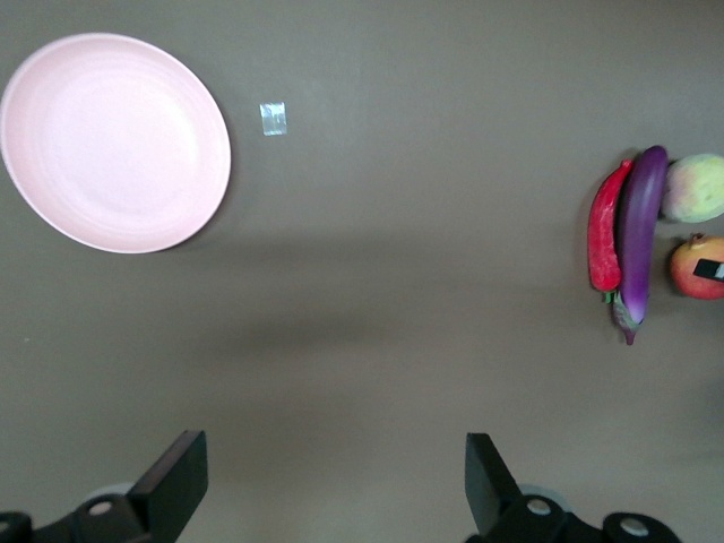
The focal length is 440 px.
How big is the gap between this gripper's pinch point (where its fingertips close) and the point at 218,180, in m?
0.347

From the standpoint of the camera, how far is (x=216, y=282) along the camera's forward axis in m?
0.478

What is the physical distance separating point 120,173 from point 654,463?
0.807m

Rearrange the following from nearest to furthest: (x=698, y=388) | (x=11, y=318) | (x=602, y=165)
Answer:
(x=11, y=318) < (x=602, y=165) < (x=698, y=388)

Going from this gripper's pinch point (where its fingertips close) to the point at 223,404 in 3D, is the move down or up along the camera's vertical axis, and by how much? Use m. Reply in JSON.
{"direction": "down", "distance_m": 0.088}

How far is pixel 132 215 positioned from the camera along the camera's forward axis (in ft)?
1.452

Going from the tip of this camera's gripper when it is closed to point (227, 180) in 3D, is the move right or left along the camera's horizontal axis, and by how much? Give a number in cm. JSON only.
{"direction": "left", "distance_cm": 12.8}

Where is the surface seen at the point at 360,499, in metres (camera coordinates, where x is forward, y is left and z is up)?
(0.577, 0.007, -0.295)

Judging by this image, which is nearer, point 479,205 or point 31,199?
point 31,199

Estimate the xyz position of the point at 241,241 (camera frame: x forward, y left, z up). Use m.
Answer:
(0.472, 0.134, 0.038)

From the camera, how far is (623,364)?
0.598 meters

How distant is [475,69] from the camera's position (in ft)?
1.539

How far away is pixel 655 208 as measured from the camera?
0.508 m

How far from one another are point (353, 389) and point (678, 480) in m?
0.541

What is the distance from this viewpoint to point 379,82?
1.495 feet

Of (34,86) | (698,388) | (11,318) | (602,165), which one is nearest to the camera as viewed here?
(34,86)

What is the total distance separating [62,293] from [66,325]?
35 millimetres

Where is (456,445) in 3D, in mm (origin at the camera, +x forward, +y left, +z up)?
(582, -121, -225)

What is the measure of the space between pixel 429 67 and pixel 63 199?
0.391 metres

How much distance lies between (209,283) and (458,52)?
0.364 meters

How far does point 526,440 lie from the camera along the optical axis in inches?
23.63

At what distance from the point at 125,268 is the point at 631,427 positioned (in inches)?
27.42

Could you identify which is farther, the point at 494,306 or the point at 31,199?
the point at 494,306

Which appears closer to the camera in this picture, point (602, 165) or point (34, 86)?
point (34, 86)

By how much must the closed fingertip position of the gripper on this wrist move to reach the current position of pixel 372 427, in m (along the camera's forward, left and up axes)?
(0.390, -0.019, -0.128)

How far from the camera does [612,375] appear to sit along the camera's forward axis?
0.599m

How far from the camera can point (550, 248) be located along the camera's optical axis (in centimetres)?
53.6
